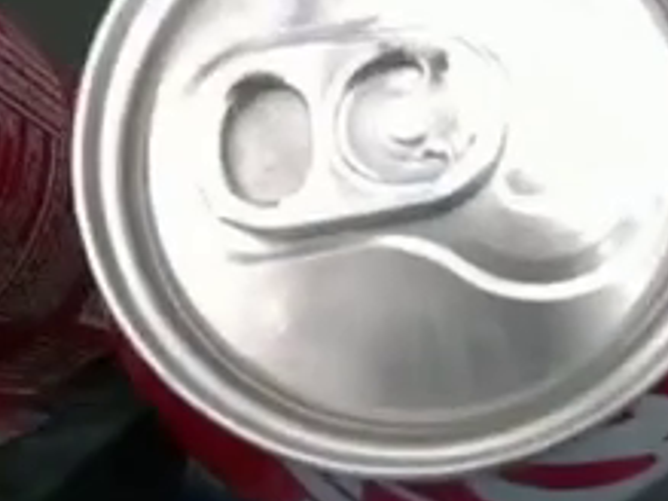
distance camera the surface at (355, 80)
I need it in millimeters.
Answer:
The surface at (355, 80) sits about 75 millimetres away.
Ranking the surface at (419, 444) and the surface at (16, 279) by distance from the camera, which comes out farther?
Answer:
The surface at (16, 279) is the more distant one.
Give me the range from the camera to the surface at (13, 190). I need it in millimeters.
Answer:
Its depth is about 140 millimetres.
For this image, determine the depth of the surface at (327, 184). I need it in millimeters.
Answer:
73 millimetres from the camera.
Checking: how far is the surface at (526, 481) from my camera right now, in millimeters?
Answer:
Maybe 75 millimetres.
